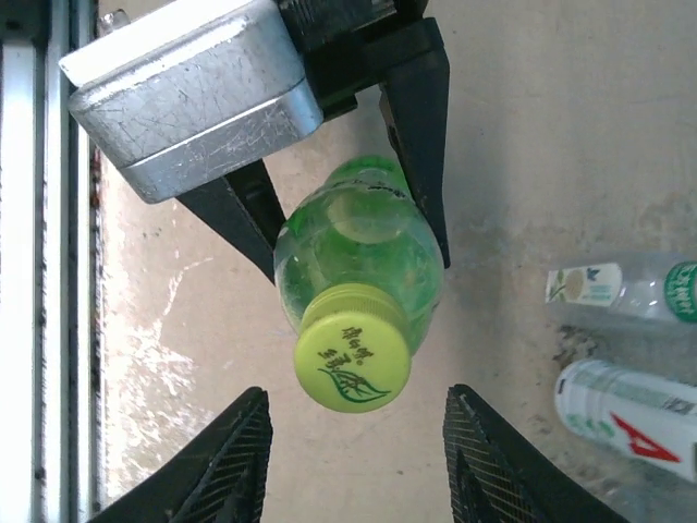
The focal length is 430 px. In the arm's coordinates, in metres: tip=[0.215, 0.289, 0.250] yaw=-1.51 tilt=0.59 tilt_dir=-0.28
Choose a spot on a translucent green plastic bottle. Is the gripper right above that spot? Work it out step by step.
Translucent green plastic bottle: at (359, 262)
Going straight down, the gripper lands at: (347, 395)
Error right in the image ≈ 0.009 m
Error up in the image ≈ 0.035 m
Image right, in the arm's axes = (cos(yaw), sin(yaw)) = (cos(-1.51), sin(-1.51)) = (0.061, -0.998)
Image up, in the arm's axes = (-sin(yaw), cos(yaw)) = (0.998, 0.061)
Move = error right · image right + error up · image up = 0.009 · (0.061, -0.998) + 0.035 · (0.998, 0.061) = (0.035, -0.007) m
New position = tip + move = (0.215, 0.289) + (0.035, -0.007) = (0.250, 0.282) m
Distance to move = √(0.035² + (-0.007)²) = 0.036 m
Lined up (within 0.02 m)? 0.036 ≥ 0.02, so no
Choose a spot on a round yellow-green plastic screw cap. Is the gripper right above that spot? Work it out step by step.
Round yellow-green plastic screw cap: at (352, 349)
Going straight down, the gripper lands at: (347, 395)
Error right in the image ≈ 0.000 m
Error up in the image ≈ 0.012 m
Image right, in the arm's axes = (cos(yaw), sin(yaw)) = (cos(-1.51), sin(-1.51)) = (0.061, -0.998)
Image up, in the arm's axes = (-sin(yaw), cos(yaw)) = (0.998, 0.061)
Move = error right · image right + error up · image up = 0.000 · (0.061, -0.998) + 0.012 · (0.998, 0.061) = (0.012, 0.001) m
New position = tip + move = (0.215, 0.289) + (0.012, 0.001) = (0.227, 0.290) m
Distance to move = √(0.012² + 0.001²) = 0.012 m
Lined up (within 0.02 m)? 0.012 < 0.02, so yes
